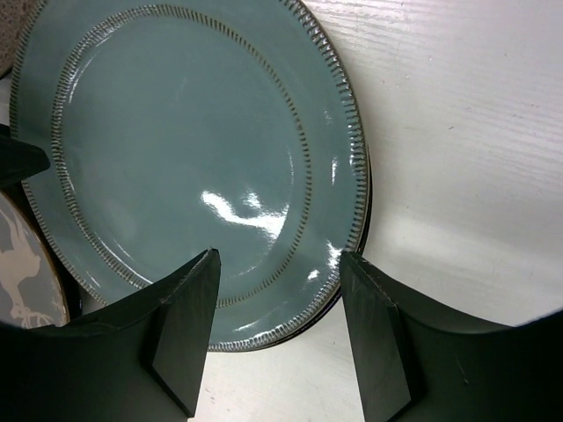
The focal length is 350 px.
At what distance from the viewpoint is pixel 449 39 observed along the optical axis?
15.0 centimetres

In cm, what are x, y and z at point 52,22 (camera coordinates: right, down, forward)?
(-12.2, -10.1, 18.4)

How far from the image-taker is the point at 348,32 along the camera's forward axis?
0.163m

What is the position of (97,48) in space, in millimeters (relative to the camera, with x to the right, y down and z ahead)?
(-101, -90, 191)

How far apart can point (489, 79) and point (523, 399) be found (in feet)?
0.486

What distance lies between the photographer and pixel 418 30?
0.503ft

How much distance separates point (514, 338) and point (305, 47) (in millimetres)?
134

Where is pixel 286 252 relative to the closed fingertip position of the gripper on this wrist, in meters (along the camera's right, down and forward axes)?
(0.004, 0.002, 0.038)

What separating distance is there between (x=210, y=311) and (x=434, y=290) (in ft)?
0.398

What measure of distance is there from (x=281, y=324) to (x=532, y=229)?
0.437ft

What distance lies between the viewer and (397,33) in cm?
15.7

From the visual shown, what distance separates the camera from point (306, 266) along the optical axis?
0.587ft

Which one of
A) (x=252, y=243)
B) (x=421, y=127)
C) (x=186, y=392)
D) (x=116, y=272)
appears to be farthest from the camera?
(x=116, y=272)

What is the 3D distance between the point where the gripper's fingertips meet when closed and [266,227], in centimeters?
4.5

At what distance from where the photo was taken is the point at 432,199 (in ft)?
0.564

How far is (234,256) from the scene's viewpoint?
207mm

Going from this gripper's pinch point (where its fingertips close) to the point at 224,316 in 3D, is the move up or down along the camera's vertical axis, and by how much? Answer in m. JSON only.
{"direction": "down", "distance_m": 0.045}

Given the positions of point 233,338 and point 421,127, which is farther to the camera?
point 233,338

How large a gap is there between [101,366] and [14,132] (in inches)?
8.80

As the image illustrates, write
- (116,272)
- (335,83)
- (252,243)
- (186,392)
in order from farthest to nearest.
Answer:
(116,272), (252,243), (335,83), (186,392)

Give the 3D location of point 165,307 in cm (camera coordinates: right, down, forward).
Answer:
(-2.8, 2.4, 8.6)

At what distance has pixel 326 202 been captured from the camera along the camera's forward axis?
165 mm

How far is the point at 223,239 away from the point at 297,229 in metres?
0.051

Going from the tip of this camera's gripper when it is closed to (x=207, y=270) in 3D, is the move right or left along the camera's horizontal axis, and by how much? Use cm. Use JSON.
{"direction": "left", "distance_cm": 2.6}

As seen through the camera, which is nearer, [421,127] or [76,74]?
[421,127]

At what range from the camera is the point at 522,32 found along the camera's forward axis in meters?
0.141
